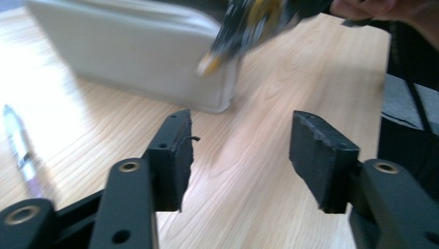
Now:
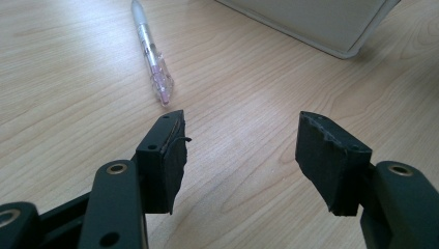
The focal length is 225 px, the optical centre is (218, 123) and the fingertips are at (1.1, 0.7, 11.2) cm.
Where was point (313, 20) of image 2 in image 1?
[182, 89]
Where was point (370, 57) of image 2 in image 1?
[241, 105]
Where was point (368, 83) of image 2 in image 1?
[241, 131]
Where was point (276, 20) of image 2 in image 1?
[155, 93]
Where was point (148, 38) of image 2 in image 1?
[24, 147]
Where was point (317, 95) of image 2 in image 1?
[200, 154]
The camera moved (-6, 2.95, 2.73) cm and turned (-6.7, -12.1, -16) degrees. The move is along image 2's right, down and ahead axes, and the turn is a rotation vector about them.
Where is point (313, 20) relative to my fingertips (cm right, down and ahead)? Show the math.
Match in image 1: (182, 89)
Lens distortion: small
Without the rotation = (182, 89) rotated by (6.7, 12.1, 16) degrees = (244, 60)
Parallax in x = 244 - 313 = -69 px
Pixels from centre = 244 - 218 = 26 px
Depth = (focal length * move right - pixels from centre * move ahead) / parallax = (225 * (-6) - 26 * 2.73) / (-69) = (-1350 - 70.98) / (-69) = -1420.98 / (-69) = 20.6 cm
Right of the camera: about 8.8 cm
Down from the camera: about -9.6 cm
From the fingertips = (right, down, depth) - fingertips = (8.8, -9.6, 20.6) - (1.1, 0.7, 11.2) = (7.7, -10.3, 9.4) cm
Is that point where the fingertips would close? no
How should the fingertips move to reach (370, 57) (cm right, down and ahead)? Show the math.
Match in image 1: (241, 105)
Lens distortion: small
Without the rotation = (241, 105) rotated by (6.7, 12.1, 16) degrees = (299, 91)
Parallax in x = 299 - 370 = -71 px
Pixels from centre = 299 - 218 = 81 px
Depth = (focal length * move right - pixels from centre * move ahead) / parallax = (225 * (-6) - 81 * 2.73) / (-71) = (-1350 - 221.13) / (-71) = -1571.13 / (-71) = 22.1 cm
Right of the camera: about 15.1 cm
Down from the camera: about -6.6 cm
From the fingertips = (right, down, depth) - fingertips = (15.1, -6.6, 22.1) - (1.1, 0.7, 11.2) = (14.0, -7.3, 10.9) cm
Is that point where the fingertips would close? no
